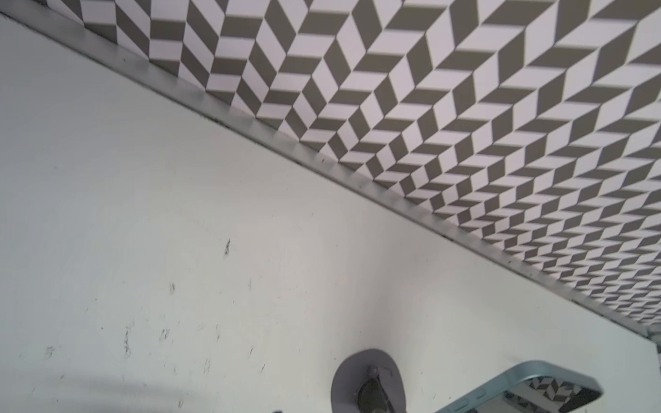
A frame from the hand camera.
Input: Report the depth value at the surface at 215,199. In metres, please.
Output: 0.268 m.
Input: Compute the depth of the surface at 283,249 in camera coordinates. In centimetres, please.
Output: 28.6 cm.
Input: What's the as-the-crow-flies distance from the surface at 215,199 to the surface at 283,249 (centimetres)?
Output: 7.2 cm.
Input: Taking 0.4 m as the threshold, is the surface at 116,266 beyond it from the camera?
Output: No.
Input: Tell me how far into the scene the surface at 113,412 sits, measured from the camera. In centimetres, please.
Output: 18.6 cm.
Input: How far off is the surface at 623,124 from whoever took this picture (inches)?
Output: 11.3 in.
